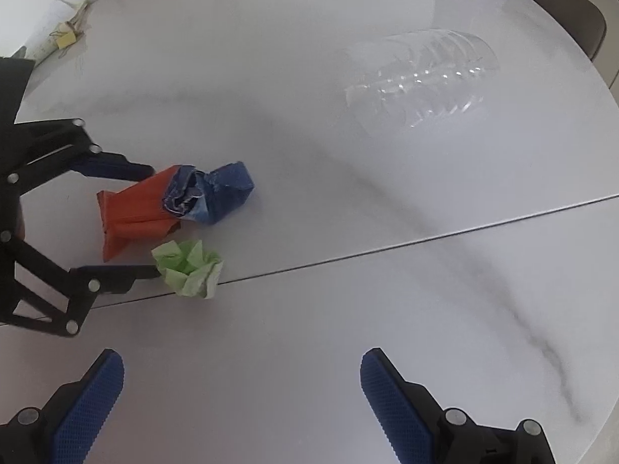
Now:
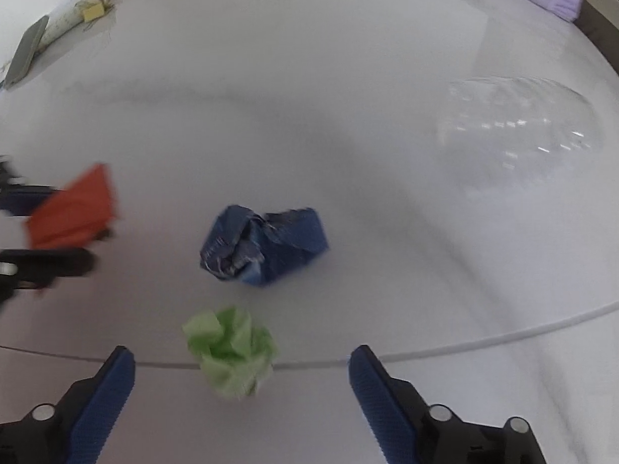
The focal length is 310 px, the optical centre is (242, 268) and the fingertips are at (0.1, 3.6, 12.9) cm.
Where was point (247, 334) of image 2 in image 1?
[199, 250]
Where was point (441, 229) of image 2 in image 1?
[348, 163]
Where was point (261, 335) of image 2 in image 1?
[209, 252]
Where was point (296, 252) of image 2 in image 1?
[233, 194]
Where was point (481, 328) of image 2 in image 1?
[396, 233]
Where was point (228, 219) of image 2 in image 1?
[179, 176]
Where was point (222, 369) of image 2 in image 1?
[182, 278]
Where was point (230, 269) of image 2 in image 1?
[181, 204]
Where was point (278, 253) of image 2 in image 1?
[221, 200]
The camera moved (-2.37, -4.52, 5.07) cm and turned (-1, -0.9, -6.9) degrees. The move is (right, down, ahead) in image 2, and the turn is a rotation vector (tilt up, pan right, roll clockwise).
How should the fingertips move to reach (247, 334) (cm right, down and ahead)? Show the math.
Match in image 1: (199, 250)
Lens distortion: small
Without the rotation = (199, 250) rotated by (1, 0.9, 6.9) degrees = (207, 240)
Parallax in y = 240 - 334 = -94 px
Pixels from centre = 240 - 268 = -28 px
Depth = (focal length * move down - pixels from centre * move ahead) / parallax = (310 * (-4.52) - (-28) * 5.07) / (-94) = (-1401.2 - (-141.96)) / (-94) = -1259.24 / (-94) = 13.4 cm
Right of the camera = (x - centre x) * depth / focal length = (247 - 242) * 13.4 / 310 = 0.2 cm
Down from the camera = (y - centre y) * depth / focal length = (334 - 268) * 13.4 / 310 = 2.9 cm
From the fingertips = (right, down, depth) - fingertips = (0.2, 2.9, 13.4) - (0.1, 3.6, 12.9) = (0.1, -0.7, 0.5) cm
Would closing now pinch that exact spot? maybe
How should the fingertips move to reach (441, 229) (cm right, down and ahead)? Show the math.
Match in image 1: (348, 163)
Lens distortion: too large to triangulate
Depth by eye: about 14.4 cm
Right of the camera: about 10.9 cm
Down from the camera: about -2.2 cm
From the fingertips = (right, down, depth) - fingertips = (10.9, -2.2, 14.4) - (0.1, 3.6, 12.9) = (10.8, -5.8, 1.5) cm
Would closing now pinch that exact spot? no
